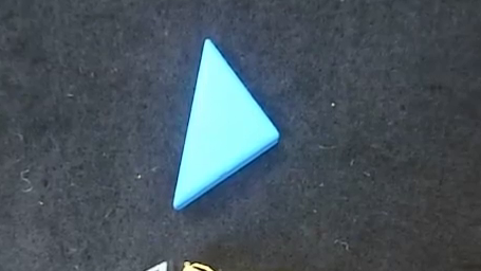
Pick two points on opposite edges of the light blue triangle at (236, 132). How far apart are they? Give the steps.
Real size ≈ 2.4 cm
Opposite edges: (187, 123), (278, 141)
Size in pixels = sqrt((278 - 187)^2 + (141 - 123)^2) = 93 px
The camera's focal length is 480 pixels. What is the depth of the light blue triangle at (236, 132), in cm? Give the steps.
Distance from the camera = focal length * real size / size in pixels = 480 * 2.4 / 93 = 12.4 cm
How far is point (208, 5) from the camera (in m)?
0.14
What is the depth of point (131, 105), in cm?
13.8
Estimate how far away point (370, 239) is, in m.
0.13
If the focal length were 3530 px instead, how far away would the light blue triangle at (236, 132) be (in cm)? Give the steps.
Distance from the camera = focal length * real size / size in pixels = 3530 * 2.4 / 93 = 91.1 cm
